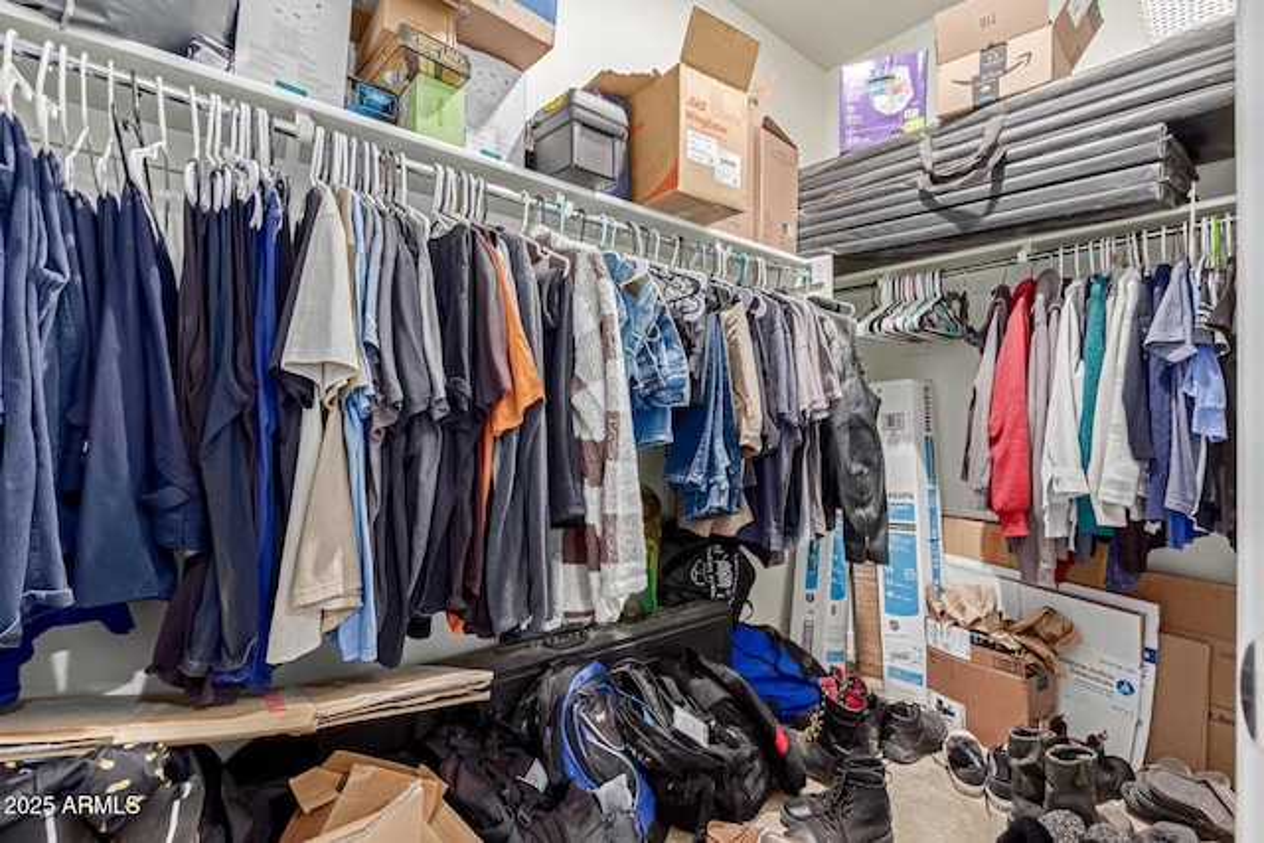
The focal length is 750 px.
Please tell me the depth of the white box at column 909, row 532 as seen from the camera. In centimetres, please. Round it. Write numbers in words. Two hundred forty-nine centimetres
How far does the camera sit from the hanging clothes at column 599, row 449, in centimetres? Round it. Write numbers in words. One hundred forty-seven centimetres
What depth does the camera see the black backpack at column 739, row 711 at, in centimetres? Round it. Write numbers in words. One hundred eighty-nine centimetres
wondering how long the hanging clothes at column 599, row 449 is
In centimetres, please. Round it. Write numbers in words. Seventy-four centimetres
